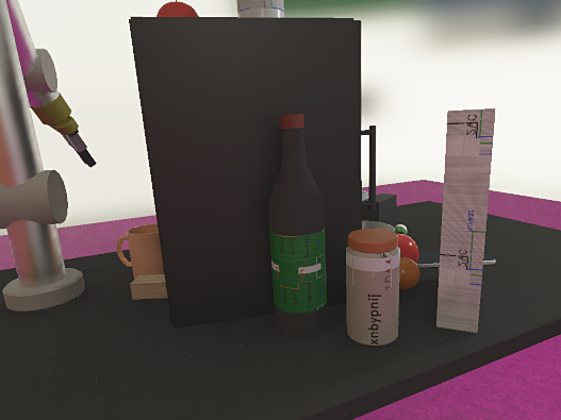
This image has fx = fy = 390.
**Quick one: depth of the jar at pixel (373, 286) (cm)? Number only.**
48.0

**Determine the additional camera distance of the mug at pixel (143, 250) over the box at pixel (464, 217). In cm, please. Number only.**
25.3

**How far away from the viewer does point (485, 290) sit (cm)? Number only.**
64.3

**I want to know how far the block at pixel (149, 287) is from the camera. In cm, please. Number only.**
68.9

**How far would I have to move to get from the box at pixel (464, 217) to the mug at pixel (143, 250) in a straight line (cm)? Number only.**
56.0

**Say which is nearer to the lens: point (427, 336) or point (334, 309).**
point (427, 336)

